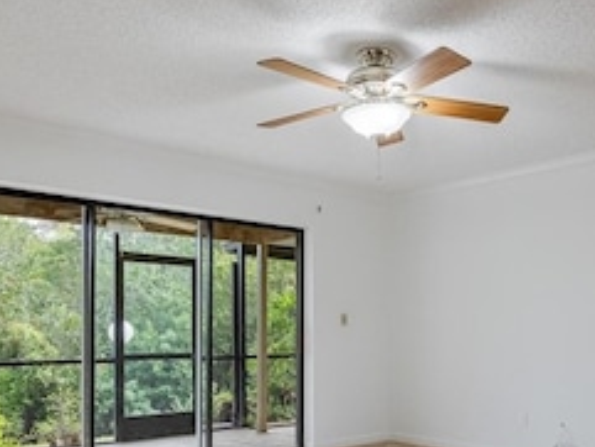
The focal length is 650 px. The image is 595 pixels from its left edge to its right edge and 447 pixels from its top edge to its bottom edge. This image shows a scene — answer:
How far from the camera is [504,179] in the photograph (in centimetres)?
574

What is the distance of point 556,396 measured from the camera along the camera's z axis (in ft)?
16.6

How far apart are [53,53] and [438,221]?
148 inches

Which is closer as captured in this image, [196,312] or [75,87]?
[75,87]

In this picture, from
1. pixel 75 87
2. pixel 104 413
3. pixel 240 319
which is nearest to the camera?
pixel 75 87

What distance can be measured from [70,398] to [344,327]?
2.46 m

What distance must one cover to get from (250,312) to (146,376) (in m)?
1.33

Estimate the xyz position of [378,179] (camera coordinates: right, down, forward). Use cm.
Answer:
(80, -39, 619)

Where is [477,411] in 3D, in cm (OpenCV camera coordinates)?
(168, 174, 570)

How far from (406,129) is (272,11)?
182cm

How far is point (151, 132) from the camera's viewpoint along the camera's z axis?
5.08 m

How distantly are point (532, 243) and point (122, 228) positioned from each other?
3.36 meters

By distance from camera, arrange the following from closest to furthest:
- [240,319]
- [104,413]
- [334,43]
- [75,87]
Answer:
[334,43] → [75,87] → [104,413] → [240,319]

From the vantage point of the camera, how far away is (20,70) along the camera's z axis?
13.2 ft

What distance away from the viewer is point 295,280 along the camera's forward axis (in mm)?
6396

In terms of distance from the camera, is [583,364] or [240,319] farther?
[240,319]

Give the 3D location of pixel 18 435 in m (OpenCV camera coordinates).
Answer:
(-2.10, 1.68, 5.32)

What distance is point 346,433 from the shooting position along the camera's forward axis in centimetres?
618

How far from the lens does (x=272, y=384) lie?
6.50m

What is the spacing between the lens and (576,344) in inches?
195

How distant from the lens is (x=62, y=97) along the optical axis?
174 inches

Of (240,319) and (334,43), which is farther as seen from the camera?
(240,319)

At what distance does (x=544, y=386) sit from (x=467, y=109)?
299 centimetres
